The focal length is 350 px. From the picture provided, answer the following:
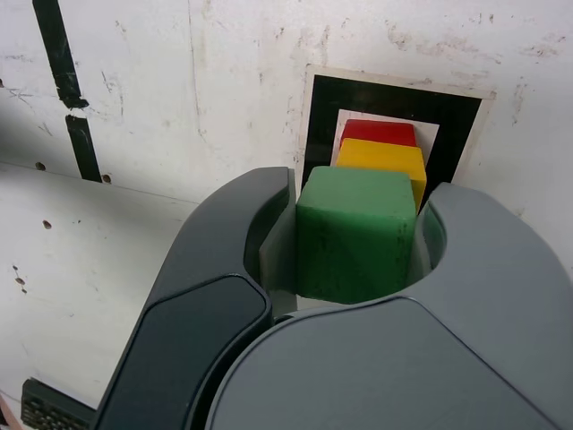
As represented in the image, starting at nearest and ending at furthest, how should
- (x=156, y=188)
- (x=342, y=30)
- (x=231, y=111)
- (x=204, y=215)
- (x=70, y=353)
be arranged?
1. (x=204, y=215)
2. (x=342, y=30)
3. (x=231, y=111)
4. (x=156, y=188)
5. (x=70, y=353)

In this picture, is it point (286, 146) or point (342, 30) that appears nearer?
point (342, 30)

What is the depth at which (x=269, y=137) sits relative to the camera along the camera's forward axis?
0.237 metres

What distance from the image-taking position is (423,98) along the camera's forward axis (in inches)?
7.91

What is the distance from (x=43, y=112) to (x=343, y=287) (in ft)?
0.927

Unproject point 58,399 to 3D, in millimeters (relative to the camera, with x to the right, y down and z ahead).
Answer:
(-341, 279, 524)

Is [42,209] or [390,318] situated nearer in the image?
[390,318]

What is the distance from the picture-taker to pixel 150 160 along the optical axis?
272 mm

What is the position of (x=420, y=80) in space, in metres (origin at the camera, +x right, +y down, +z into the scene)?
(0.077, -0.076, 0.196)

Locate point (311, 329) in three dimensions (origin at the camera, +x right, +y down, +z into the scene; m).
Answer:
(0.005, 0.020, 0.061)

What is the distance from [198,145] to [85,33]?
0.334 ft

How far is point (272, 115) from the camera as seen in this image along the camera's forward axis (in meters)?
0.228

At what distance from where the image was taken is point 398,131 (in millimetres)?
199

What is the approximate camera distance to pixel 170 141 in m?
0.258

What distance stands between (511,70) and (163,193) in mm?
249

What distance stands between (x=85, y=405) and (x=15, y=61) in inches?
19.75

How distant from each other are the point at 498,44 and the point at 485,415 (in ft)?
0.635

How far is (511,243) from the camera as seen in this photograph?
0.249 feet

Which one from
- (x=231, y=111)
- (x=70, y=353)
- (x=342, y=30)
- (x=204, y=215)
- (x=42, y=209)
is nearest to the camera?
(x=204, y=215)

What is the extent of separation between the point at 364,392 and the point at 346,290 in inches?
2.60

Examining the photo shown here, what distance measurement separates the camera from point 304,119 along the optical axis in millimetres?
225

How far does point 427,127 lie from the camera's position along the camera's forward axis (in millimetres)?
209

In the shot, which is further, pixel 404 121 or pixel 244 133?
pixel 244 133
